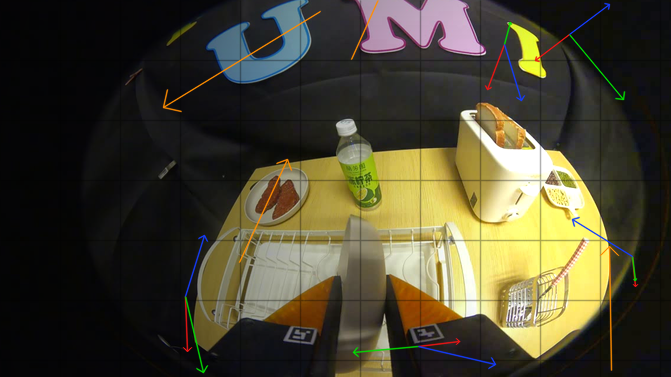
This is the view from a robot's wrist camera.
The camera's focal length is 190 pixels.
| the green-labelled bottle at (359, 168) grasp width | 0.057m |
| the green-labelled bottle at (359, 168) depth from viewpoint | 0.312m |
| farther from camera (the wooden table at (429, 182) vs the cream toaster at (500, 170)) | the wooden table |
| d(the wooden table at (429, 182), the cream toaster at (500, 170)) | 0.204m |
